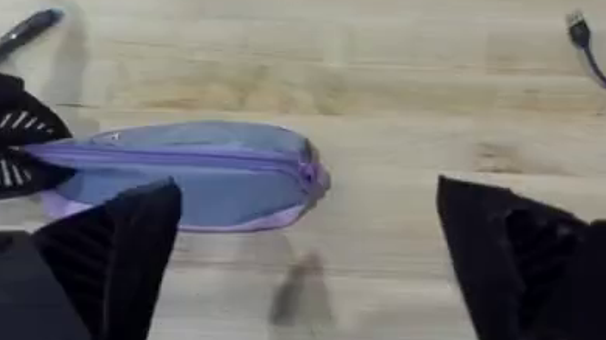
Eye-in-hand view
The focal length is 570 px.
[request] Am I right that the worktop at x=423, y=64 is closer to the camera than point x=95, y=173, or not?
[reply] no
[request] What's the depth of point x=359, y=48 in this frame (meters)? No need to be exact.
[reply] 0.51 m
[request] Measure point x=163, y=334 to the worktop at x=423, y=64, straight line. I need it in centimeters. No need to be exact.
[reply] 31 cm
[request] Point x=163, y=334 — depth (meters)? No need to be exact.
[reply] 0.45 m
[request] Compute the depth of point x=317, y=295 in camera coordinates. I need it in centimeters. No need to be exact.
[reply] 45 cm
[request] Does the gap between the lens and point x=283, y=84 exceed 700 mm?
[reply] no
